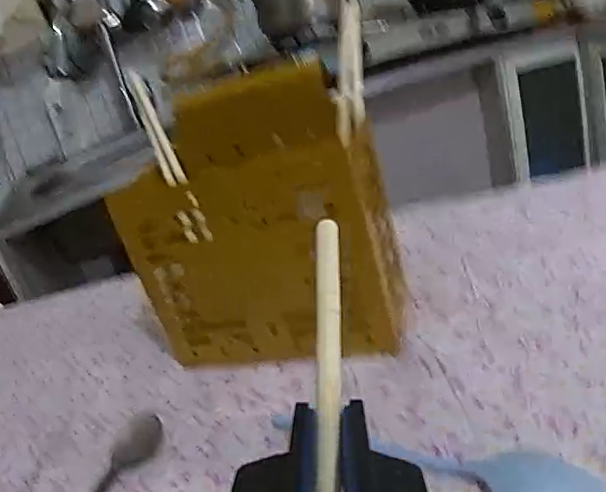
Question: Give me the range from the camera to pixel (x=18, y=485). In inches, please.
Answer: The z-distance from the camera to pixel (x=18, y=485) is 10.9 in.

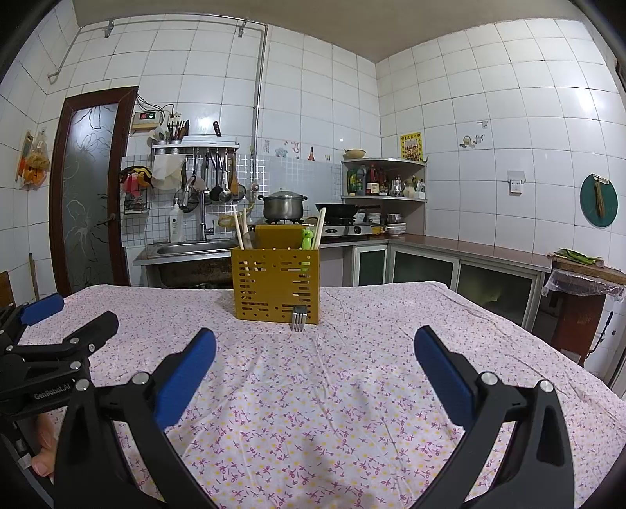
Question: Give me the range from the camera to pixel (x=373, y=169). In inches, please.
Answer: The z-distance from the camera to pixel (x=373, y=169) is 74.1 in.

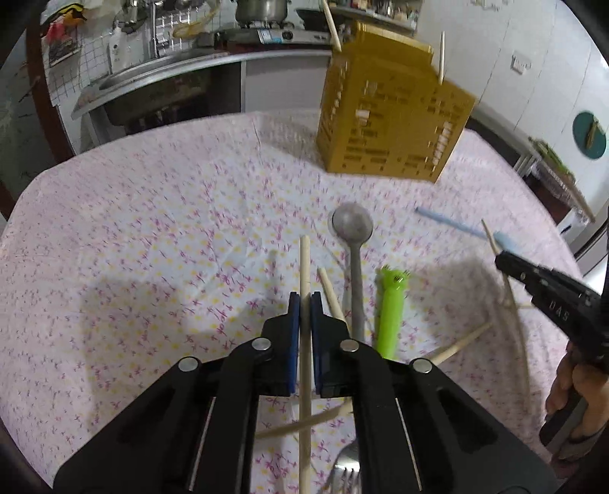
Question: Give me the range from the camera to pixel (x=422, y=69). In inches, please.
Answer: The z-distance from the camera to pixel (x=422, y=69) is 8.0 in.

